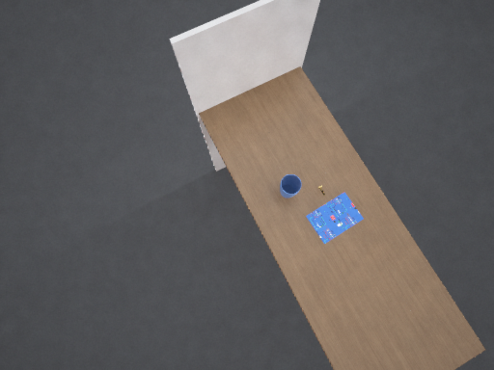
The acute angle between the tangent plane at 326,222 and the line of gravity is 90°.
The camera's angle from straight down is 15°.
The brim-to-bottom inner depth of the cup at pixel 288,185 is 11 centimeters.
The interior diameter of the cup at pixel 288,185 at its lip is 7 centimeters.
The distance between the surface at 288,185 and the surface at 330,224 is 23 centimeters.
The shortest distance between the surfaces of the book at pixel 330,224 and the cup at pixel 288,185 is 9 centimeters.
